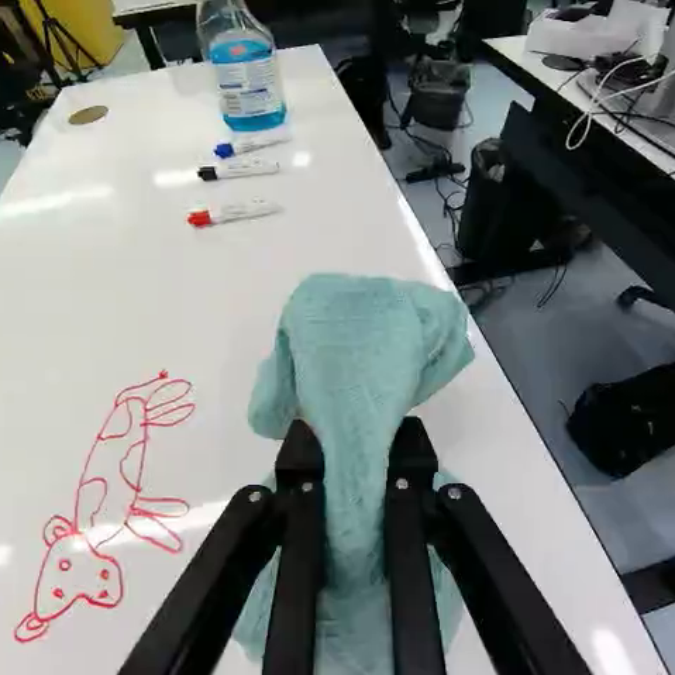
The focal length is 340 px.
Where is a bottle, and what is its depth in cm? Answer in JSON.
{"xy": [240, 47], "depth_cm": 49.1}
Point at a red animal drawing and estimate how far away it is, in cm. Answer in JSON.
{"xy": [76, 572], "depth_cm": 23.7}
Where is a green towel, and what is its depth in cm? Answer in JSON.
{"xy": [368, 347], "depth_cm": 14.5}
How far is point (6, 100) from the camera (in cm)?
229.9
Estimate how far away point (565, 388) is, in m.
1.140
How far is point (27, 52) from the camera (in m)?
2.514
